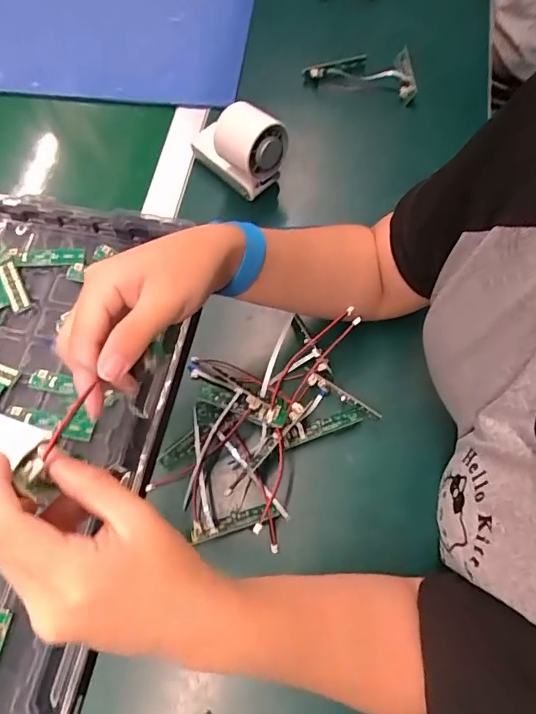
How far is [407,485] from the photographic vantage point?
1.319 ft

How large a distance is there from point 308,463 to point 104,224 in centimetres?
32.1

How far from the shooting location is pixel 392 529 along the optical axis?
0.39 meters

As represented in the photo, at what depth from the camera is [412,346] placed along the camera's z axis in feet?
1.45

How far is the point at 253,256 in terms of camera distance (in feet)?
1.04

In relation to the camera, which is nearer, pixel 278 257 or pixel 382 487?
pixel 278 257

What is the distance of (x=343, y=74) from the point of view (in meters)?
0.61

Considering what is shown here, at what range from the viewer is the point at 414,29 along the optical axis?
2.001 ft

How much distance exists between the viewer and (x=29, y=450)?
0.40 metres

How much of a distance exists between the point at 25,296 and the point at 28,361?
0.07 metres

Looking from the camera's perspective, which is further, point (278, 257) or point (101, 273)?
point (278, 257)

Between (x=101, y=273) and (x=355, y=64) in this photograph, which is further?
(x=355, y=64)

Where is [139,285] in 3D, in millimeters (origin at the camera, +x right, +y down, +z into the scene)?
(-72, -40, 261)

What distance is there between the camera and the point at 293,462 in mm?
430

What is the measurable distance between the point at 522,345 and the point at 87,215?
0.41 metres

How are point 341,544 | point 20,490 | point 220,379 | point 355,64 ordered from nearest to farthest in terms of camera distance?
point 20,490
point 341,544
point 220,379
point 355,64

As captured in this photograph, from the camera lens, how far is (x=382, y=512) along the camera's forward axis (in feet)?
1.30

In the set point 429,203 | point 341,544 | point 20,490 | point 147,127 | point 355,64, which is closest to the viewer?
point 20,490

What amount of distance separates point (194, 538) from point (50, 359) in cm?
22.1

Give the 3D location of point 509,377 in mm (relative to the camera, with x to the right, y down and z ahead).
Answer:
(163, 14, 314)

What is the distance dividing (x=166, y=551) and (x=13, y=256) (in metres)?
0.40

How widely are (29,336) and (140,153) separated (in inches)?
16.14

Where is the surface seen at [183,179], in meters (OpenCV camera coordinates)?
(-0.103, -0.216, 0.568)
